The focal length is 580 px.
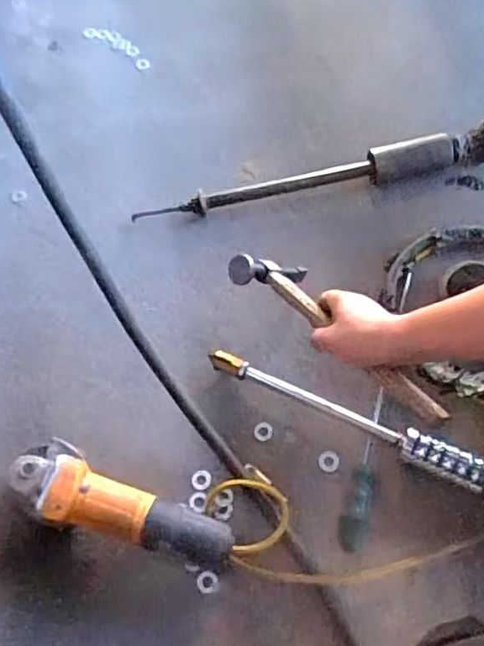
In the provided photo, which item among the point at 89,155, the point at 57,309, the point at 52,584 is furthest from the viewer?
the point at 89,155

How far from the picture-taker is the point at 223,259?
2.814 feet

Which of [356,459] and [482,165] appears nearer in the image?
[356,459]

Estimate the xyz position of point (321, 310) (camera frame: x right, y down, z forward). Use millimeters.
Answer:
(95, -15, 679)

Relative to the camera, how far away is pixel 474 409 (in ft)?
2.227

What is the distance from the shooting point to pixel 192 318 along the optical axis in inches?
32.46

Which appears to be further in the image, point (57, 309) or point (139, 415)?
point (57, 309)

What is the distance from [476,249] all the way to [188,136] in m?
0.513

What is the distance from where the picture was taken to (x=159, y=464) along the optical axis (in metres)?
0.746

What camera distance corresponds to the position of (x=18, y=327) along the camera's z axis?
33.12 inches

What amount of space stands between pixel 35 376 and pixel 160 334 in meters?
0.174

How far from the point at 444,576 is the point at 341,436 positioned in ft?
0.638

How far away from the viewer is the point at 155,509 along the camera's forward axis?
0.638m

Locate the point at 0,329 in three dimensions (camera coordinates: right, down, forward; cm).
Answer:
(-34.2, 0.9, 84.1)

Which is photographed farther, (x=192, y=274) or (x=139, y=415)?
(x=192, y=274)

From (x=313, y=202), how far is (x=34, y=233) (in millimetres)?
433

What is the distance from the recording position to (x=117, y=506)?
63.7 centimetres

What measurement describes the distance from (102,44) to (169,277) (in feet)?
1.700

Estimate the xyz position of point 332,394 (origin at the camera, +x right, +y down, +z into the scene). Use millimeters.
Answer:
(116, 92, 733)

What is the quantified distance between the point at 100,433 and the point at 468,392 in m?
0.459

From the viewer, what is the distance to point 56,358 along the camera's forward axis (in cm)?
80.9

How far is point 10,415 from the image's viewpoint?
771 mm

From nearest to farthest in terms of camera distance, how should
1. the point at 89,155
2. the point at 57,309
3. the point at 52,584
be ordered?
the point at 52,584 < the point at 57,309 < the point at 89,155
